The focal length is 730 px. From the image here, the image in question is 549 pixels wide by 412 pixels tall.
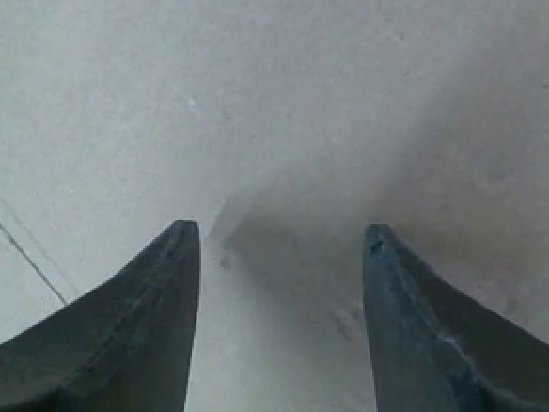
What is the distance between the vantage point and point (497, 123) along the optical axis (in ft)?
0.46

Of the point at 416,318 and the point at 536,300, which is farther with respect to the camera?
the point at 536,300

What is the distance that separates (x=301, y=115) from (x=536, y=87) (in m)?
0.05

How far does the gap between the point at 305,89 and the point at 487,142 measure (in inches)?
1.51

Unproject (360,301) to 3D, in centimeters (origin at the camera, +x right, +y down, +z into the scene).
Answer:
(1.8, 2.0, 15.9)

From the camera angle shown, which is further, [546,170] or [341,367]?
[341,367]

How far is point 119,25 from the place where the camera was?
164 mm

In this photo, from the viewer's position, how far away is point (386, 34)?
143 mm

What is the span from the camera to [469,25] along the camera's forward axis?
138mm

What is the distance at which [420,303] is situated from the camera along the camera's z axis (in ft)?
0.33

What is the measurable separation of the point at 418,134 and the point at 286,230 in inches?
1.41

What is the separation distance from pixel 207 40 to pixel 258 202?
1.45 inches

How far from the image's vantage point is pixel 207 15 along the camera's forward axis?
0.508ft

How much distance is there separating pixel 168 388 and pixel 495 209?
0.240ft

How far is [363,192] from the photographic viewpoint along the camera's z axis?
15.3 cm

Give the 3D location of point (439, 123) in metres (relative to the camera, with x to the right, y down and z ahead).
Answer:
(0.033, -0.017, 0.144)

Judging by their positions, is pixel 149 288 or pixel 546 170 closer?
pixel 149 288

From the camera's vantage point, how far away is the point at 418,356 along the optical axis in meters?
0.09

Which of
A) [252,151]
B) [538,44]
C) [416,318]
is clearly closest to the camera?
[416,318]

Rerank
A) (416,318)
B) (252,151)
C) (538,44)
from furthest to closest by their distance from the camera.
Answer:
(252,151), (538,44), (416,318)

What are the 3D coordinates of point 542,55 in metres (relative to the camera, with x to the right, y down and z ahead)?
(0.051, -0.028, 0.135)

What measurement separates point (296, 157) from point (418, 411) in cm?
7.8

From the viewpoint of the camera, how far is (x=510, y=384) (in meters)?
0.07
